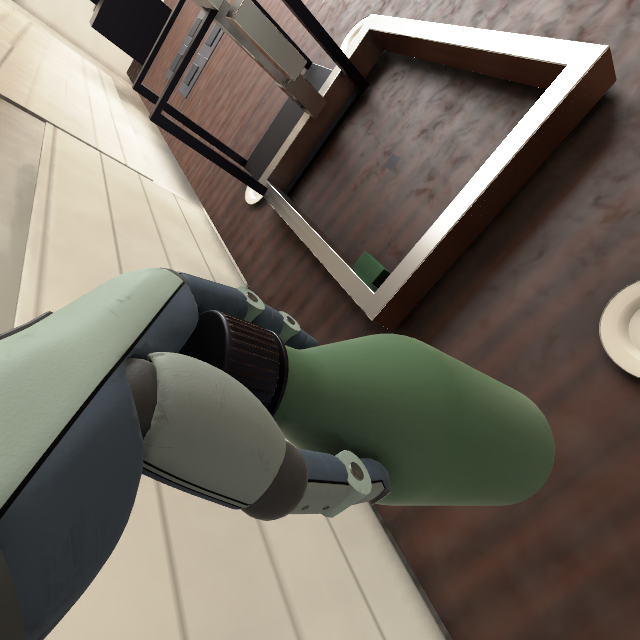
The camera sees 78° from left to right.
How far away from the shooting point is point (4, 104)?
112.8 cm

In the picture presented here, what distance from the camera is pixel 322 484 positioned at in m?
0.10

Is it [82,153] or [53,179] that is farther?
[82,153]

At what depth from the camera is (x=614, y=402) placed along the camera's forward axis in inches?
15.34

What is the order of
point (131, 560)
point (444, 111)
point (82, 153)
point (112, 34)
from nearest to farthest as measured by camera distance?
point (131, 560), point (444, 111), point (82, 153), point (112, 34)

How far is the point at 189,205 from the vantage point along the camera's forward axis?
1138 mm

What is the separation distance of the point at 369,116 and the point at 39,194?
60.6cm

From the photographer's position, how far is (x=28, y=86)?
1.38 m

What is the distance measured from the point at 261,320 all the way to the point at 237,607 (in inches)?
10.81

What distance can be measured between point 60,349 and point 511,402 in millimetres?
191

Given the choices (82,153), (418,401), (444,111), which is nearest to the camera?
(418,401)

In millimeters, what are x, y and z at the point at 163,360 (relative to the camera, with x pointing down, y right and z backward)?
(8, -31, -79)

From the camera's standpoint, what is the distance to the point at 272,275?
849mm

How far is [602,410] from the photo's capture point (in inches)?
15.51

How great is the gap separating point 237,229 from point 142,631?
884 mm

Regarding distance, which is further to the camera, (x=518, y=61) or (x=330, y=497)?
(x=518, y=61)

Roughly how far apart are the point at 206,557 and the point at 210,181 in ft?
3.71

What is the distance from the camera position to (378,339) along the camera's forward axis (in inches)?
6.26

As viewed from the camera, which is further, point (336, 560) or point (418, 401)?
point (336, 560)

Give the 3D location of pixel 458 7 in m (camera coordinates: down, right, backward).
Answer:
(-0.565, 0.251, -0.710)

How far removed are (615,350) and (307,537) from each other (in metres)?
0.37

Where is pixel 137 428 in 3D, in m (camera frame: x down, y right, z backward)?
(0.019, -0.032, -0.070)

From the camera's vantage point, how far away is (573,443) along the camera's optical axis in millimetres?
402
